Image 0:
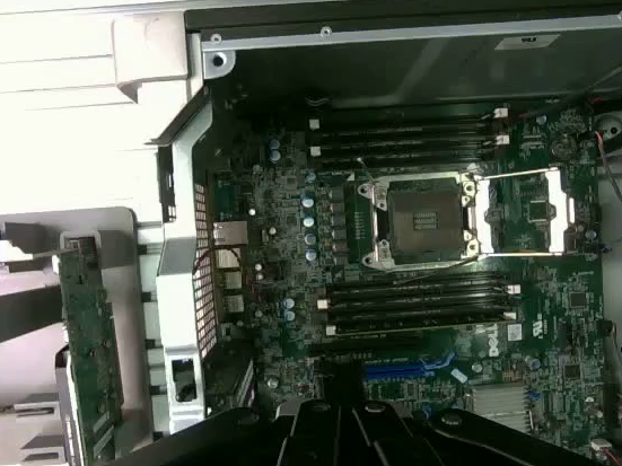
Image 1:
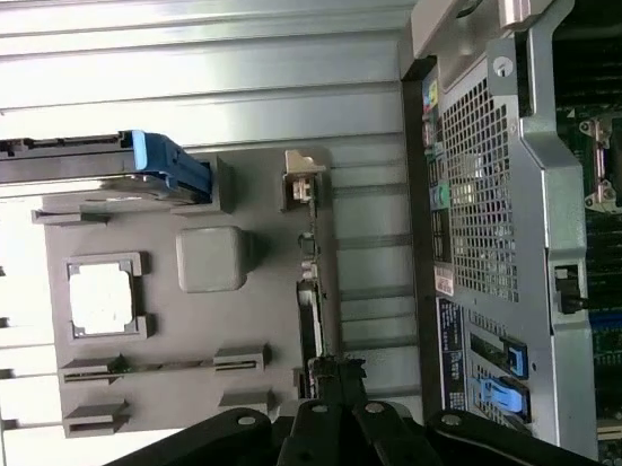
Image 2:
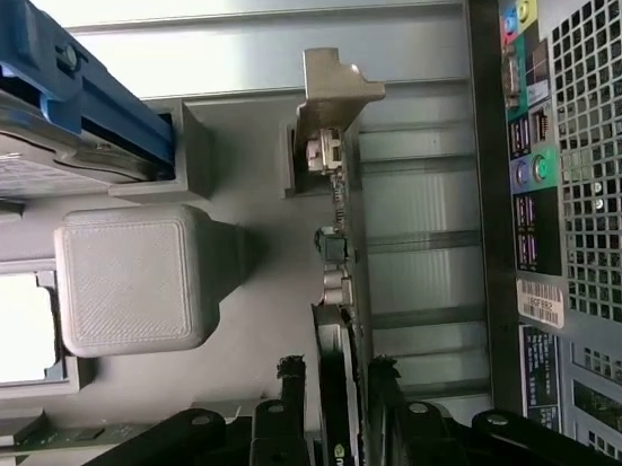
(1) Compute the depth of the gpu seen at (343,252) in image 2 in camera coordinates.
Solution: 0.152m
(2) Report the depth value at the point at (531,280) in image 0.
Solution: 0.354m
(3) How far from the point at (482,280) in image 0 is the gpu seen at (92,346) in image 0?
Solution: 0.298m
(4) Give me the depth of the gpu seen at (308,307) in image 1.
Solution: 0.266m
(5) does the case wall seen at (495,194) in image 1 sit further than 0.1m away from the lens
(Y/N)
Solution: Y
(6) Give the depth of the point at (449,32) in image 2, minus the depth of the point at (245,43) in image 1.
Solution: -0.113m
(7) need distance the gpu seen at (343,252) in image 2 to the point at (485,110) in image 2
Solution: 0.117m
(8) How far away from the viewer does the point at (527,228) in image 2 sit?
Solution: 0.202m
